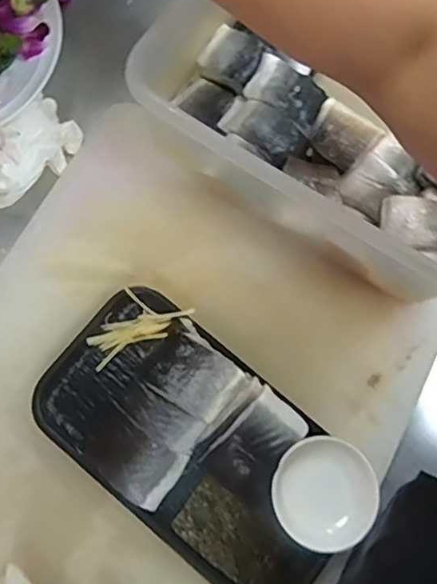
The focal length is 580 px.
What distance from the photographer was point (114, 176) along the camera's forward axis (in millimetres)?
490

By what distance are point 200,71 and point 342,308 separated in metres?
0.242

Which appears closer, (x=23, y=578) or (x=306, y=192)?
(x=306, y=192)

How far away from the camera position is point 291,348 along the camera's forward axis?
0.476m

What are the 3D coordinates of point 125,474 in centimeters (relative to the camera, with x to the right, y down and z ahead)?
(-6.7, 12.8, 42.9)

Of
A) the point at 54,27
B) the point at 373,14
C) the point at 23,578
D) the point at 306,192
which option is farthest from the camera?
the point at 54,27

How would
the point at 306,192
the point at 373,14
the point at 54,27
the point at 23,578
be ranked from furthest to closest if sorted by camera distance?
the point at 54,27 → the point at 23,578 → the point at 306,192 → the point at 373,14

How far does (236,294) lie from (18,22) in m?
0.289

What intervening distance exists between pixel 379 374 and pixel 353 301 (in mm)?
61

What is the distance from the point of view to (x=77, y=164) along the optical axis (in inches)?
19.30

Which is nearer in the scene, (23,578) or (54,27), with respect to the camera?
(23,578)

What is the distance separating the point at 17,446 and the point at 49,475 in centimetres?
3.5

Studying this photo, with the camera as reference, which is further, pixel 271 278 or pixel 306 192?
pixel 271 278

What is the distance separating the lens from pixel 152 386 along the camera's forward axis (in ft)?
1.421

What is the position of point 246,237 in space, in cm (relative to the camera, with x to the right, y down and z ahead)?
(2.3, -4.6, 47.9)

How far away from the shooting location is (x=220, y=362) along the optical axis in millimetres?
438

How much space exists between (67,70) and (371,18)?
362 millimetres

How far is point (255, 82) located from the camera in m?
0.486

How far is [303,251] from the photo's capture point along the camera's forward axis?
18.79 inches

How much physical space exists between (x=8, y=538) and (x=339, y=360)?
0.285m

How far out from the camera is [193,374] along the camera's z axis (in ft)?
1.421

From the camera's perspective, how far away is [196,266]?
47.9 cm

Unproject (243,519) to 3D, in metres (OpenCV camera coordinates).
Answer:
(0.018, 0.161, 0.435)
